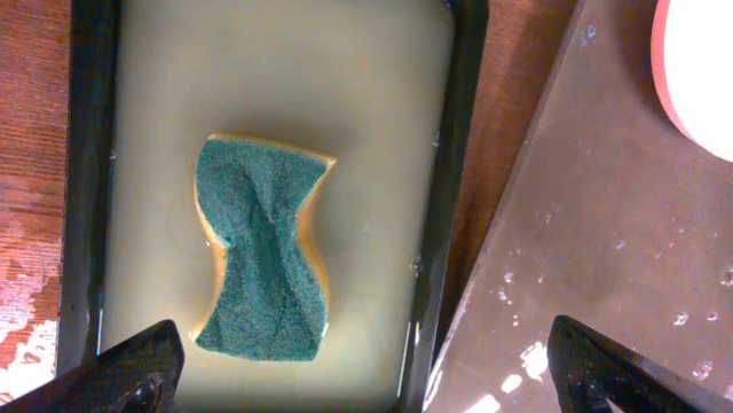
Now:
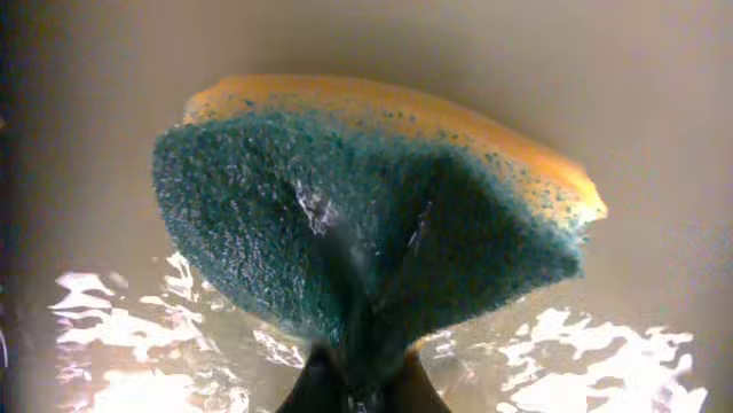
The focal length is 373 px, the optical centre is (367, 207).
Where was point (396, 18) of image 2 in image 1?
[270, 105]
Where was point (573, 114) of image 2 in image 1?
[338, 135]
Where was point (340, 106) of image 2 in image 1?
[251, 136]
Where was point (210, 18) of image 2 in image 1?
[198, 106]
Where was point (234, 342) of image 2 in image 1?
[207, 247]
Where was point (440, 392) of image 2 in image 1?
[306, 259]
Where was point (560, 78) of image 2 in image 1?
[331, 123]
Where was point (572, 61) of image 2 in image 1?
[334, 117]
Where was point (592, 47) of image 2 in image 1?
[340, 112]
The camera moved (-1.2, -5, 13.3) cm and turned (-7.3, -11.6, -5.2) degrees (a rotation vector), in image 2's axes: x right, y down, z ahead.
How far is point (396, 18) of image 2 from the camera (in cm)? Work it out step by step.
Same point in image 1: (270, 105)
Lens distortion: small
Without the rotation = (270, 105) rotated by (7.3, 11.6, 5.2) degrees = (357, 50)
Shift in x = 357 - 396 = -39 px
Pixels from centre = 357 - 367 = -10 px
Depth = (focal length * move right - pixels from centre * move ahead) / shift = (373 * (-1.2) - (-10) * 13.3) / (-39) = (-447.6 - (-133)) / (-39) = -314.6 / (-39) = 8.1 cm
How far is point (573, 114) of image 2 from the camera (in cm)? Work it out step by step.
Same point in image 1: (338, 135)
Lens distortion: small
Without the rotation = (338, 135) rotated by (7.3, 11.6, 5.2) degrees = (423, 84)
Shift in x = 423 - 573 = -150 px
Pixels from centre = 423 - 367 = 56 px
Depth = (focal length * move right - pixels from centre * move ahead) / shift = (373 * (-1.2) - 56 * 13.3) / (-150) = (-447.6 - 744.8) / (-150) = -1192.4 / (-150) = 7.9 cm
